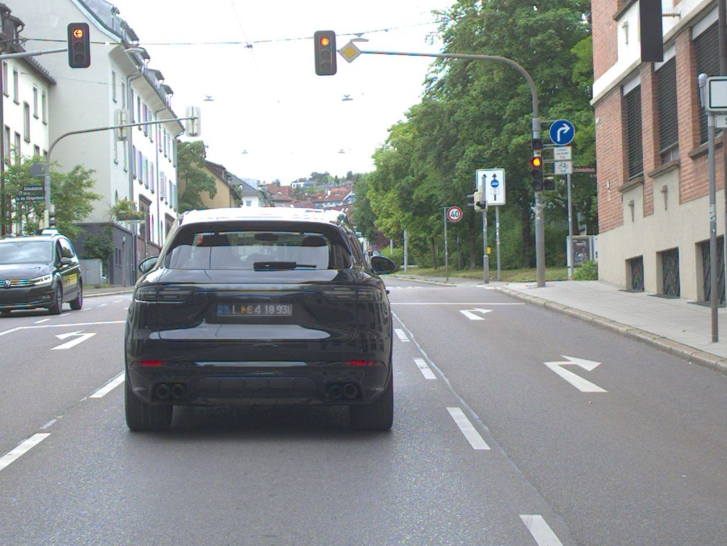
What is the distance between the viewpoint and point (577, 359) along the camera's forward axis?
72.2 ft

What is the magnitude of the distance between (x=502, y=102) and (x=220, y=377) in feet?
183

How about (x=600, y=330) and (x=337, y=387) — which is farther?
(x=600, y=330)

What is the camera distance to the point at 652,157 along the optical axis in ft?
132

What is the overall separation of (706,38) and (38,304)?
46.6 ft

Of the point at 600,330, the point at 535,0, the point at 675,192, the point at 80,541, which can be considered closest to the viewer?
the point at 80,541

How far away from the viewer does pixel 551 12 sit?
66.2 metres

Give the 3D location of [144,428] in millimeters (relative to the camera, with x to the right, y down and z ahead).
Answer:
(-1580, 1111, 13531)

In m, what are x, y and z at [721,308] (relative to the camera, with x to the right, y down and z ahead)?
(5.79, 0.57, 30.45)

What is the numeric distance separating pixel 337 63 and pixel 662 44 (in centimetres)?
1197

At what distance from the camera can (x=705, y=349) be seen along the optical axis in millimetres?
22575

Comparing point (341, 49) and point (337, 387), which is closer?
point (337, 387)

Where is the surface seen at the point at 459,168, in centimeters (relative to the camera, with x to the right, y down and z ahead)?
(407, -441, 7993)

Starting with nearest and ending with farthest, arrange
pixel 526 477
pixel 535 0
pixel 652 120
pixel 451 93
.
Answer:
pixel 526 477 → pixel 652 120 → pixel 535 0 → pixel 451 93

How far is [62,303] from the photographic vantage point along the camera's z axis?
37.8 m

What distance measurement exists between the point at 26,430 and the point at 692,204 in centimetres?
2185

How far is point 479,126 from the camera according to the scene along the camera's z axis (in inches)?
2775

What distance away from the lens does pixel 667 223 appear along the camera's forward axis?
37.0 metres

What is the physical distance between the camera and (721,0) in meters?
31.1

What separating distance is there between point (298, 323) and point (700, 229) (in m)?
21.6

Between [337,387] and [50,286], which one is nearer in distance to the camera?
[337,387]

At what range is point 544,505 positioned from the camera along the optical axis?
1037 cm

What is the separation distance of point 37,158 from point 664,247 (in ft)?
149
